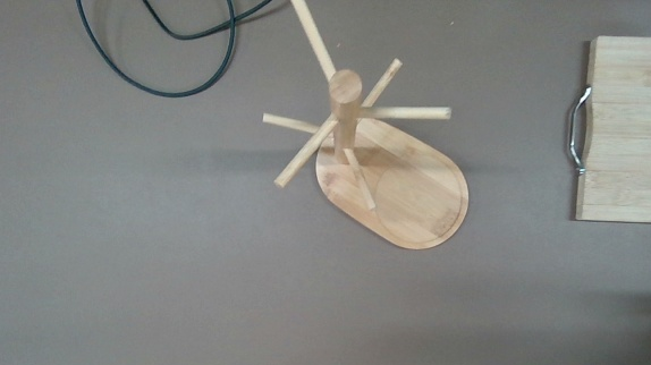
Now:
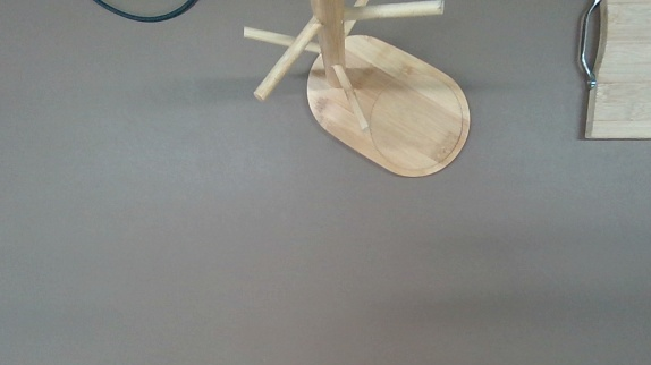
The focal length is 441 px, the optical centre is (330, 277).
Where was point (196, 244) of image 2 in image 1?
[201, 305]
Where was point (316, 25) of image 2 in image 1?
[334, 122]
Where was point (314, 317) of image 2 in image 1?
out of view
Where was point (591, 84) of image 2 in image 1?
[580, 171]
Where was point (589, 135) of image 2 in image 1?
[579, 217]
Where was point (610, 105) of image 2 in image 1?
[598, 191]
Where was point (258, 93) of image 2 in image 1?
[278, 182]
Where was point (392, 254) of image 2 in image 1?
[392, 322]
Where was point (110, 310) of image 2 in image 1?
out of view
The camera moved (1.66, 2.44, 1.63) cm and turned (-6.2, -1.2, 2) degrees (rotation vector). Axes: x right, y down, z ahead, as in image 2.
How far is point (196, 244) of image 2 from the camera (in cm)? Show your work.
Same point in image 1: (201, 305)
Lens distortion: small
With the camera's turn undone = (201, 305) rotated by (6.2, 1.2, -2) degrees = (211, 262)
Parallax in y = 262 − 244 = 18 px
Pixels from centre = 262 − 277 = -15 px
Depth = (focal length × move down − pixels from centre × move ahead) / parallax = (441 × 2.44 − (-15) × 1.63) / 18 = (1076.04 − (-24.45)) / 18 = 1100.49 / 18 = 61.1 cm
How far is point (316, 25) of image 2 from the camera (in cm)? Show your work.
Same point in image 1: (334, 122)
Lens distortion: small
With the camera's turn undone = (334, 122) rotated by (6.2, 1.2, -2) degrees = (337, 66)
Parallax in y = 66 − 25 = 41 px
Pixels from centre = 66 − 277 = -211 px
Depth = (focal length × move down − pixels from centre × move ahead) / parallax = (441 × 2.44 − (-211) × 1.63) / 41 = (1076.04 − (-343.93)) / 41 = 1419.97 / 41 = 34.6 cm
